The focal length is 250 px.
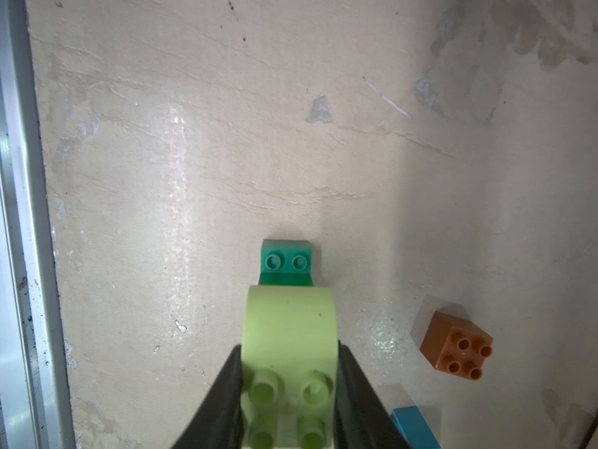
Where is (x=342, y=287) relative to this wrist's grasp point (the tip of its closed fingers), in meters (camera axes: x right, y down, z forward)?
(0.032, -0.010, 0.076)

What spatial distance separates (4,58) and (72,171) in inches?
2.62

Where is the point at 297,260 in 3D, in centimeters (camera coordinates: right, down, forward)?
(-0.1, 2.0, 15.3)

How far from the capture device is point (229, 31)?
141 mm

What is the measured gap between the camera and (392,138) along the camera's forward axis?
0.517 ft

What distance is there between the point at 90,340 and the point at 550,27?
344mm

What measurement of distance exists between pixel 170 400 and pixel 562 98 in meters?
0.318

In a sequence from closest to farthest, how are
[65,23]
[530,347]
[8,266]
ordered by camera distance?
[65,23] < [8,266] < [530,347]

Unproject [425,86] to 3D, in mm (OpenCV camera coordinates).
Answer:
(76, -77, 154)

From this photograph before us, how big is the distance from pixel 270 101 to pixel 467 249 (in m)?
0.155

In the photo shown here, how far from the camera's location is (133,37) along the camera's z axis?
138 millimetres

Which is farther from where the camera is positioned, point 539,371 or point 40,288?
point 539,371

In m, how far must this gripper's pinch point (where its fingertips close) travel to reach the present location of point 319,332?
0.024

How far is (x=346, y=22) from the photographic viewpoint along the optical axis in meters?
0.145

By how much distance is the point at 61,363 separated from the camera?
6.73 inches

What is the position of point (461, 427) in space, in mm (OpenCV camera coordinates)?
(123, 143, 198)

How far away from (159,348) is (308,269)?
0.388 ft

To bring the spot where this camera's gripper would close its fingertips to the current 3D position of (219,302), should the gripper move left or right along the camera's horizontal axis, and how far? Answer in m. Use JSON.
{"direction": "left", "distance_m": 0.050}

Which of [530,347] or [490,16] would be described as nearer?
[490,16]

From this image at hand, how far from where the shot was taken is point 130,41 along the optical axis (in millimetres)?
138

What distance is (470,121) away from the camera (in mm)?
159

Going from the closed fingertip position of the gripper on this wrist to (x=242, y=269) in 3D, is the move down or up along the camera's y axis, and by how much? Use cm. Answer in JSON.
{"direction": "up", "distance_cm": 2.2}

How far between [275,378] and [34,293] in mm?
191

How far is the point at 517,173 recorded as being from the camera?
0.166 meters

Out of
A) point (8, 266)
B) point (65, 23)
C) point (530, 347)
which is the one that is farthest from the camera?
point (530, 347)

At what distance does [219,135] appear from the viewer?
0.150 m

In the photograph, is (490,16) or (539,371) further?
(539,371)
